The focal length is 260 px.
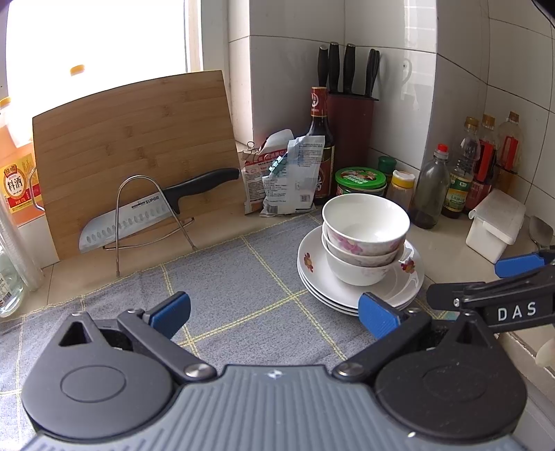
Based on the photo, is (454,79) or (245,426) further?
(454,79)

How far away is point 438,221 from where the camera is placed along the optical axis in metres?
0.492

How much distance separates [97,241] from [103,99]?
0.756 feet

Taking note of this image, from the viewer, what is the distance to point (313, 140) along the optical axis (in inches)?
17.65

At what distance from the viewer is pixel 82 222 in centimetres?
32.5

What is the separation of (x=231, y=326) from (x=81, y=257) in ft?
1.147

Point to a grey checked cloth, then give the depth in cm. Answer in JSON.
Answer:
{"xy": [225, 288], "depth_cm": 35.7}

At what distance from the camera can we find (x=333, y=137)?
475mm

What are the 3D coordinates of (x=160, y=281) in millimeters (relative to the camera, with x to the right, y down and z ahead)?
(-176, 74, 365)

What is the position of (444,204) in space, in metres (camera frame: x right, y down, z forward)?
(0.388, -0.065, 0.496)

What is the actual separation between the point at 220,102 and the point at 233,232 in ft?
0.767

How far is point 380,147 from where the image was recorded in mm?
531

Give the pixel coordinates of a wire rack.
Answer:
(146, 215)

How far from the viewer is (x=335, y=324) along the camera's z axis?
0.304 meters

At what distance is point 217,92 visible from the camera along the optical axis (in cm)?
39.4

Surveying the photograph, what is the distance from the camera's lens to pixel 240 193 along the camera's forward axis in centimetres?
44.6

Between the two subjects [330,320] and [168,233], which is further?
[168,233]

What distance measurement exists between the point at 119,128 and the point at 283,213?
13.32 inches

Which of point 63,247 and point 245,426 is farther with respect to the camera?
point 63,247

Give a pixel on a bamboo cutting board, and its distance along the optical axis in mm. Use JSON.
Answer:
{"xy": [132, 153], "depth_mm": 349}
